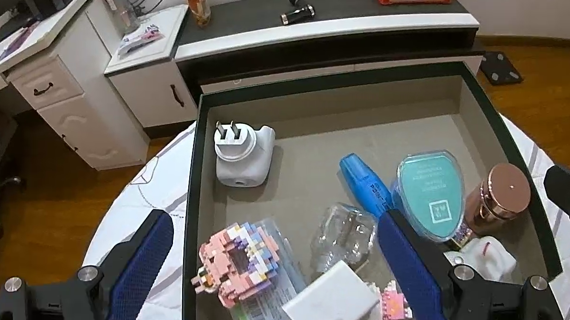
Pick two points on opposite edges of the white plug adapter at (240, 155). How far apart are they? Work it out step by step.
Real size ≈ 5.0 cm
Edges: (216, 155), (272, 155)
Size in pixels = 272 − 216 = 56 px
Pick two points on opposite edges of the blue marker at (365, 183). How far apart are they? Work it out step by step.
Real size ≈ 2.7 cm
Edges: (352, 194), (377, 175)
Size in pixels = √((377 − 352)² + (194 − 175)²) = 31 px
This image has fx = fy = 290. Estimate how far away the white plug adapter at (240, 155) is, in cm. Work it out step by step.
Distance = focal length × real size ÷ size in pixels = 290 × 5.0 ÷ 56 = 25.9 cm
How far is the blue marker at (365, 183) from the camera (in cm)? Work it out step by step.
Distance = focal length × real size ÷ size in pixels = 290 × 2.7 ÷ 31 = 25.3 cm
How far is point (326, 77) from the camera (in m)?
0.272
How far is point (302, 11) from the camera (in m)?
0.967
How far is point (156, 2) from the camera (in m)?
1.144
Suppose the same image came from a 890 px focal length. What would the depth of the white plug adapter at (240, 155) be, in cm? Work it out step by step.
Distance = focal length × real size ÷ size in pixels = 890 × 5.0 ÷ 56 = 79.5 cm
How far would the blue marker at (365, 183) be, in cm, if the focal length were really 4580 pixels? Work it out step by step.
Distance = focal length × real size ÷ size in pixels = 4580 × 2.7 ÷ 31 = 398.9 cm
